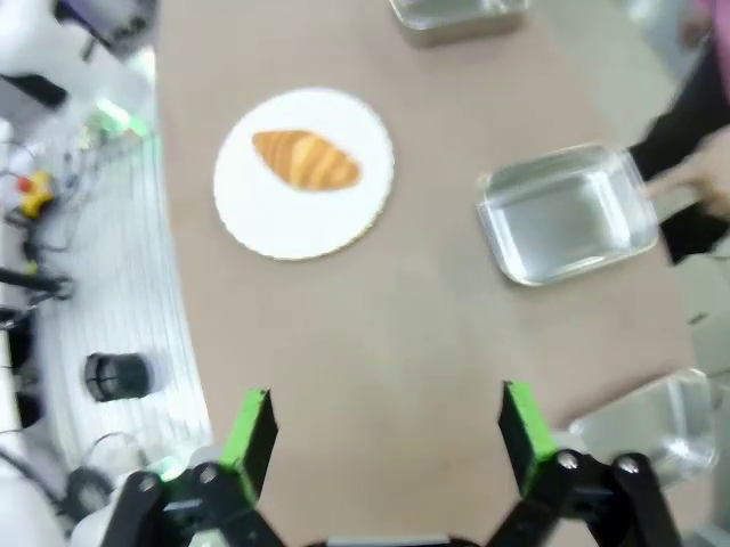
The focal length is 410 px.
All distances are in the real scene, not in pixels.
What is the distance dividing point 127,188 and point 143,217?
8.5 cm

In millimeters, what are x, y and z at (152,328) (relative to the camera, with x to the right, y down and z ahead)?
(-373, 82, 650)

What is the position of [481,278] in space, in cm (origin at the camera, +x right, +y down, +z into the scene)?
(12.7, -0.4, 43.6)

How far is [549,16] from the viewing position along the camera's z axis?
1465mm

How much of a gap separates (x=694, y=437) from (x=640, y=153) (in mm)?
1095

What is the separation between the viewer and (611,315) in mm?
406

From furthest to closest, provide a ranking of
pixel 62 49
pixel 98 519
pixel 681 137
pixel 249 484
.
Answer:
pixel 681 137 → pixel 62 49 → pixel 98 519 → pixel 249 484

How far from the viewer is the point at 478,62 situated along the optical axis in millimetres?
482

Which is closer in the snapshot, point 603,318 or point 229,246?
point 603,318

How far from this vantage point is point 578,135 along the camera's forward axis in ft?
1.461

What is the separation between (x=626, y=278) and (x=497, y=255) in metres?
0.170

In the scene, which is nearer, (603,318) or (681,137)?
(603,318)

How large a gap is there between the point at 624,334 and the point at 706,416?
0.472 ft

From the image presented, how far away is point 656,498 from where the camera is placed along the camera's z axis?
0.069m

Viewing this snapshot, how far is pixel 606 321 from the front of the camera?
406 mm

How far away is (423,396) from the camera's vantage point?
425 mm

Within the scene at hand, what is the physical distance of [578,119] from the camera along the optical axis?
44.9 cm

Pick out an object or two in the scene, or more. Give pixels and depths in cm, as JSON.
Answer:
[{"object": "bread", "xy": [306, 160], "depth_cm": 44.1}, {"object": "container", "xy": [567, 212], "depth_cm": 43.1}]
